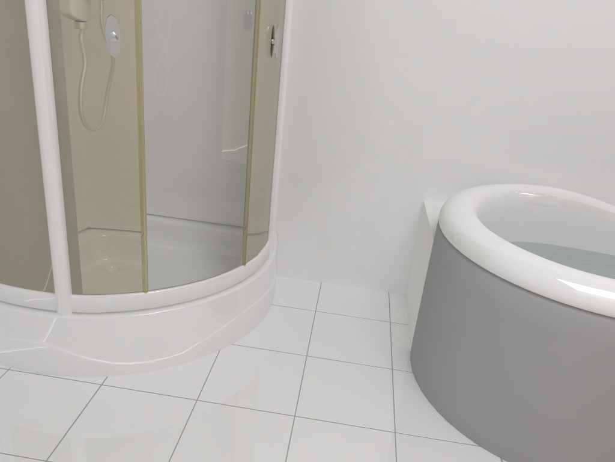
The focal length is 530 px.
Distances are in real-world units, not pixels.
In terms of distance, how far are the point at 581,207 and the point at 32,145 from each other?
202cm

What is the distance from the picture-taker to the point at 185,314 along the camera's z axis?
188cm

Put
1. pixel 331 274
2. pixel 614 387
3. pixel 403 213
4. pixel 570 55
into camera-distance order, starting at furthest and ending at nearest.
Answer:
pixel 331 274 → pixel 403 213 → pixel 570 55 → pixel 614 387

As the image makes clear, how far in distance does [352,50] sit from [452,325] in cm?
118

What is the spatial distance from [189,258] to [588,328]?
169cm

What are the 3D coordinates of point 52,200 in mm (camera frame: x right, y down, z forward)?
(-761, -92, 1589)

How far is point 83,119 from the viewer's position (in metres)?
1.53

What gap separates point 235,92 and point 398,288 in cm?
119

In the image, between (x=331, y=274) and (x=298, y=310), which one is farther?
(x=331, y=274)

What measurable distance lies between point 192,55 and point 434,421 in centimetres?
173

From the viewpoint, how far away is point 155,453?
157 cm

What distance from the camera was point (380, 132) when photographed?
2306 millimetres

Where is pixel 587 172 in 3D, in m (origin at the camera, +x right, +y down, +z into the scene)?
(1.19, -0.25, 2.27)

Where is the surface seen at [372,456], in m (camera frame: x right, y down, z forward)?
(0.20, 0.69, 1.64)

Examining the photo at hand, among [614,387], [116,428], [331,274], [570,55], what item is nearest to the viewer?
[614,387]

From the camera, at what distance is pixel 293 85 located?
2.27 meters

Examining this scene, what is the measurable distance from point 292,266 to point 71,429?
126 centimetres

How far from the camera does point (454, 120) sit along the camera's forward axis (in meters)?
2.25

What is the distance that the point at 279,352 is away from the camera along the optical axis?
2071mm

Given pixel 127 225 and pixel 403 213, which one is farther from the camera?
pixel 403 213

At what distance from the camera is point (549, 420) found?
1.56m

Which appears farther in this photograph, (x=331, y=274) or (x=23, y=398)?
(x=331, y=274)

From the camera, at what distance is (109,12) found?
1434mm
